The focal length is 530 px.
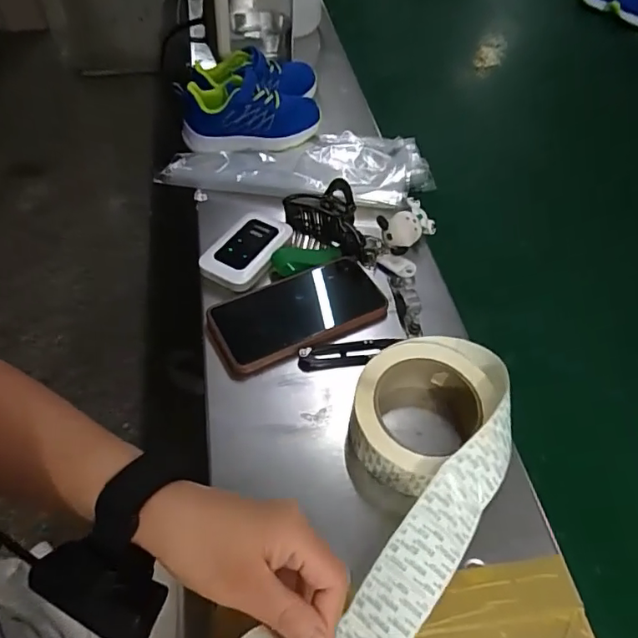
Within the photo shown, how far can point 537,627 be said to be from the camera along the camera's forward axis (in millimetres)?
345

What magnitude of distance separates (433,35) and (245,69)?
2.168 ft

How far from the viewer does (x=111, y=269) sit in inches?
58.21

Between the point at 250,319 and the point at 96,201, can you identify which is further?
the point at 96,201

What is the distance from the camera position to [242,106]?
2.025 feet

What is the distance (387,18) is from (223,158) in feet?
2.24

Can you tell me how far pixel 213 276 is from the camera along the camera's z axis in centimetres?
51.2

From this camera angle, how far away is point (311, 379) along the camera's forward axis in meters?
0.46

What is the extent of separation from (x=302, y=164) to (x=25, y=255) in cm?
124.6

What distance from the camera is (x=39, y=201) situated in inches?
67.89

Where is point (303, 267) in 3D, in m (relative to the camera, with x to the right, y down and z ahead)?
(-0.016, -0.052, 0.528)

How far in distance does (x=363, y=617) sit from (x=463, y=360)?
205mm

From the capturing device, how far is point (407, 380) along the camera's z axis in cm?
44.6

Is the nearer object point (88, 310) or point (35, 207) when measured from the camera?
point (88, 310)

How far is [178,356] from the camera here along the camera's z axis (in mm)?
1326

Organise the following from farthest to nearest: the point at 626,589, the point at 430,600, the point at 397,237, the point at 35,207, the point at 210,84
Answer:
the point at 35,207
the point at 210,84
the point at 397,237
the point at 626,589
the point at 430,600

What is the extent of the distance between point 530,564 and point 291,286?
30.2 cm

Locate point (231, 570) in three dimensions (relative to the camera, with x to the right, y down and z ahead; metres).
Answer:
(-0.044, 0.125, 0.257)

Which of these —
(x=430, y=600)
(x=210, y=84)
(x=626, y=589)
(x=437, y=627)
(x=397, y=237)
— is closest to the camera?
(x=430, y=600)

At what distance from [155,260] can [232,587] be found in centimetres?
132.5

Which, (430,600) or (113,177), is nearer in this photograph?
(430,600)

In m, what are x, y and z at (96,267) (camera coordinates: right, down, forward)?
(-0.639, -0.147, 1.483)

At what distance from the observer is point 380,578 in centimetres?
31.4
